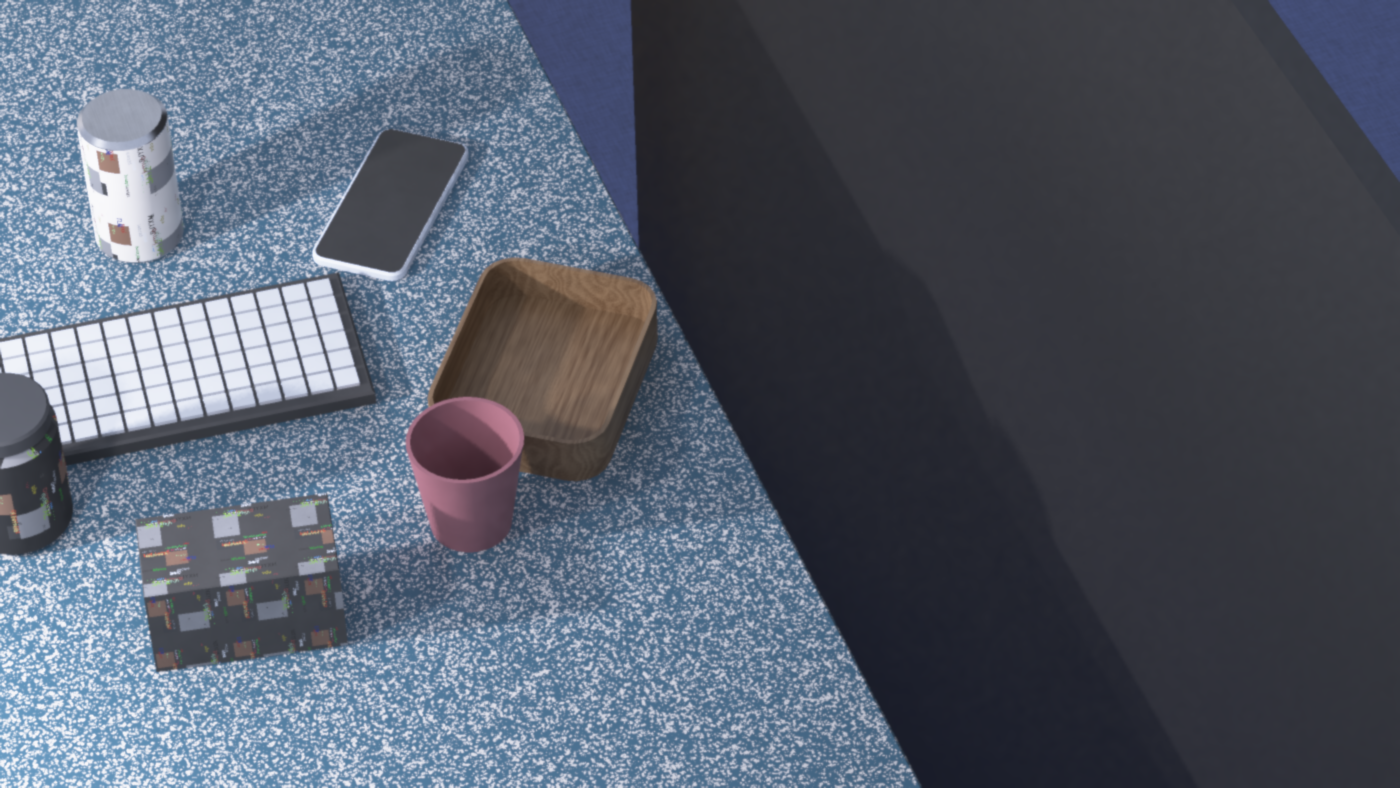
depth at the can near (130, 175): 3.00 m
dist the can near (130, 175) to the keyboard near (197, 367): 0.15 m
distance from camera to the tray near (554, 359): 2.99 m
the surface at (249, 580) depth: 2.74 m
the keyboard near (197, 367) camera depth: 2.97 m
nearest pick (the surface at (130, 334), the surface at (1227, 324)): the surface at (1227, 324)
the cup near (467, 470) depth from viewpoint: 2.88 m
